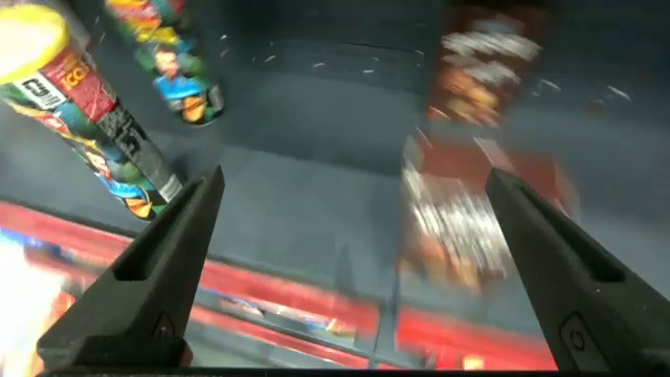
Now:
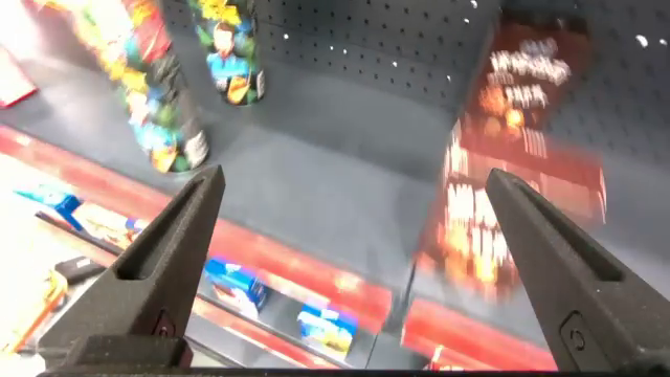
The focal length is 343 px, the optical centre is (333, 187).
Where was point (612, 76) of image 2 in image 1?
[581, 39]
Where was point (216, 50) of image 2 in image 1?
[161, 73]
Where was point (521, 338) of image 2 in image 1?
[510, 329]
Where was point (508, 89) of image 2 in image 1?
[473, 70]
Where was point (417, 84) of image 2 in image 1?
[378, 69]
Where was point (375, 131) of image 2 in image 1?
[343, 129]
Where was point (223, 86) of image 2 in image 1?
[177, 107]
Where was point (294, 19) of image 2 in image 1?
[240, 20]
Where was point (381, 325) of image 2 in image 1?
[374, 332]
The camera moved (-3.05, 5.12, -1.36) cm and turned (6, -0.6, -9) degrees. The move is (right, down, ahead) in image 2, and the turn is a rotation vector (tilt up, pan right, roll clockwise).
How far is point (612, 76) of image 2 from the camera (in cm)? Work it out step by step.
Match in image 1: (581, 39)
Lens distortion: small
With the camera's turn undone = (581, 39) rotated by (-6, 0.6, 9) degrees = (595, 118)
Parallax in y = 118 - 76 = 42 px
Pixels from centre = 118 - 187 = -69 px
Depth = (focal length * move down - pixels from centre * move ahead) / parallax = (343 * 5.12 - (-69) * (-1.36)) / 42 = (1756.16 - 93.84) / 42 = 1662.32 / 42 = 39.6 cm
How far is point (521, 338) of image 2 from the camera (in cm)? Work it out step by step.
Match in image 1: (510, 329)
Lens distortion: small
With the camera's turn undone = (510, 329) rotated by (-6, 0.6, 9) degrees = (496, 402)
Parallax in y = 402 - 338 = 64 px
Pixels from centre = 402 - 187 = 215 px
Depth = (focal length * move down - pixels from centre * move ahead) / parallax = (343 * 5.12 - 215 * (-1.36)) / 64 = (1756.16 - (-292.4)) / 64 = 2048.56 / 64 = 32.0 cm
